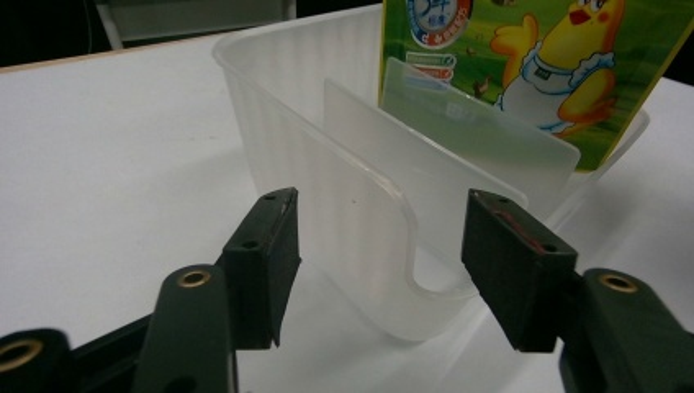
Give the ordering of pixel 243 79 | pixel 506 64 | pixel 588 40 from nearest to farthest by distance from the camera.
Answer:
1. pixel 243 79
2. pixel 588 40
3. pixel 506 64

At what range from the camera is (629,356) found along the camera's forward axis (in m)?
0.049

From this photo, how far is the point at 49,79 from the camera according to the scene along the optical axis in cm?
30.0

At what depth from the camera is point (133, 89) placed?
299 millimetres

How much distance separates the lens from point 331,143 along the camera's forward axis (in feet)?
0.342

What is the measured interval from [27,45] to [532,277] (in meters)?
1.708

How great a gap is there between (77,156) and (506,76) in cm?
27.5

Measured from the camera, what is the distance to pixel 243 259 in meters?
0.068

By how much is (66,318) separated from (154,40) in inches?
64.22

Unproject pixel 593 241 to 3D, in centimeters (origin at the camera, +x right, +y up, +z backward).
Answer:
(15.0, -2.7, -21.4)

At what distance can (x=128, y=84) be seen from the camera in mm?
304

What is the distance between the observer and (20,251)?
177 millimetres

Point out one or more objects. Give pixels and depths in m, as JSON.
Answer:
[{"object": "pouch", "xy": [540, 72], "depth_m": 0.198}]

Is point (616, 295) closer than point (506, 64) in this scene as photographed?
Yes

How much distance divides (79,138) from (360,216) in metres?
0.230

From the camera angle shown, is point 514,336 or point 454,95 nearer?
point 514,336

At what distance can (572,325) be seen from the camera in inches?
2.62

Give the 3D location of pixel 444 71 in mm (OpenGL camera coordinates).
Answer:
(61, 80, -225)
